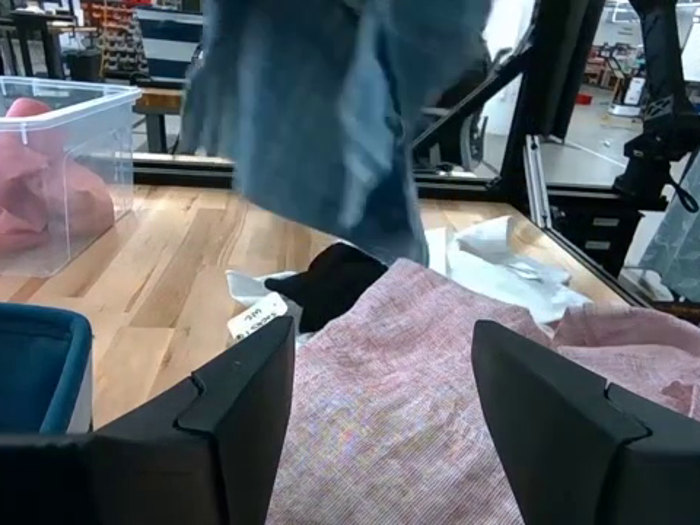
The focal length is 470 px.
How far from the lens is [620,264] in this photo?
2.577 feet

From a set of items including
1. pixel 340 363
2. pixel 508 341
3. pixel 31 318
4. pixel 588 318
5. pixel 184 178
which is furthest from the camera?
pixel 184 178

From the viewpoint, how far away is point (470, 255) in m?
0.485

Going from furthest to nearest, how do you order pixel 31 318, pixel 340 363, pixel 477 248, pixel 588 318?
pixel 477 248 → pixel 588 318 → pixel 340 363 → pixel 31 318

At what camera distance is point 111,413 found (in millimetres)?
273

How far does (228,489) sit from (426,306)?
0.248 m

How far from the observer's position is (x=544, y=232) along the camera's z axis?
58.4 cm

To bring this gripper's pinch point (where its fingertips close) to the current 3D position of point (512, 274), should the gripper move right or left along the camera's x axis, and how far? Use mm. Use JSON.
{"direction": "right", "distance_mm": 146}

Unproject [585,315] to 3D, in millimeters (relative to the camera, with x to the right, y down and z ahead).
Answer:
(181, 41, 362)

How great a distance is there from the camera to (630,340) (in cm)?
34.6

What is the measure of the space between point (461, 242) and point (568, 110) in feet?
1.118

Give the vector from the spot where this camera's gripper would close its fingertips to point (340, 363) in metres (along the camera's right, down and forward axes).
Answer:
(-0.015, 0.036, 0.151)

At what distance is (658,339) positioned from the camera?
33.5cm

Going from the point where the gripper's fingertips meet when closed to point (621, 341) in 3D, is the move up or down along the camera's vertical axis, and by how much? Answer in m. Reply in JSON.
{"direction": "down", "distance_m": 0.039}

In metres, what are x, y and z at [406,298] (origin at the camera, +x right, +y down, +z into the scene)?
(0.036, 0.023, 0.301)

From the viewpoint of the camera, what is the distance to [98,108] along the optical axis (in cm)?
48.1

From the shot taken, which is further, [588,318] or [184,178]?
[184,178]

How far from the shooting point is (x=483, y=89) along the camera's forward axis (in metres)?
0.721

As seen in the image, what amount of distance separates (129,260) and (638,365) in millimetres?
417

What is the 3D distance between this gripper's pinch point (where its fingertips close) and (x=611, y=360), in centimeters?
26.7

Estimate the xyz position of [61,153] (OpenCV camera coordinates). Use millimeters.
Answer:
(-277, -104, 449)

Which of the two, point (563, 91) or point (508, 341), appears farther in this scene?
point (563, 91)

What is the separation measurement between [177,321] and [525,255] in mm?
366

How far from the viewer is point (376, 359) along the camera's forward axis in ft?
0.886

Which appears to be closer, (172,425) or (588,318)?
(172,425)

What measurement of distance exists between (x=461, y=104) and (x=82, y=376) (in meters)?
0.703

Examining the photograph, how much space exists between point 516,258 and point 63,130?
464 millimetres
